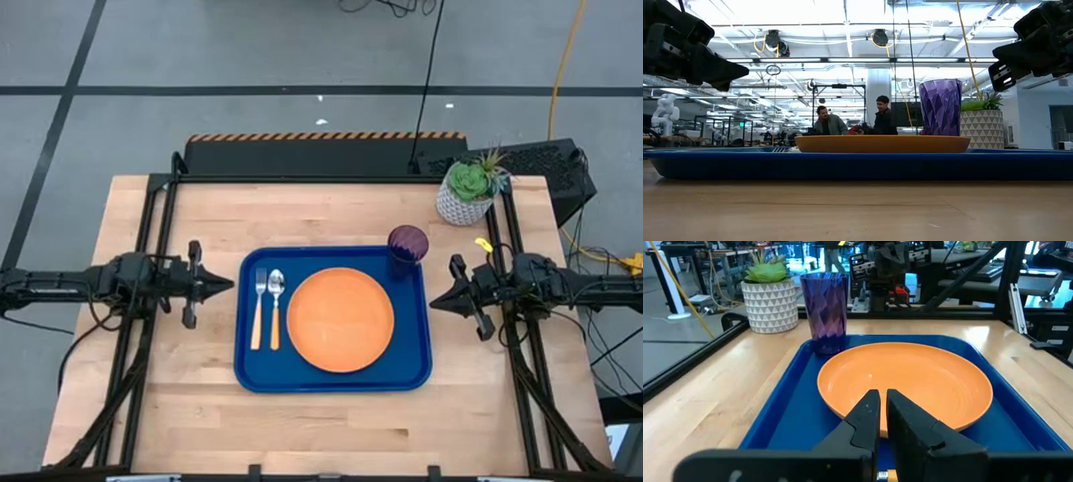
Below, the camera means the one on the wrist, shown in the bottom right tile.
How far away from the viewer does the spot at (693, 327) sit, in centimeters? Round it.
338 cm
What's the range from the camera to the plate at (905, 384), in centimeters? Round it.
41 cm
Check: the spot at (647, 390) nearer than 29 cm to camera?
no
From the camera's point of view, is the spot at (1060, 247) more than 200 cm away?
no
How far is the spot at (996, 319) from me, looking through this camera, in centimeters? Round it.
72 cm
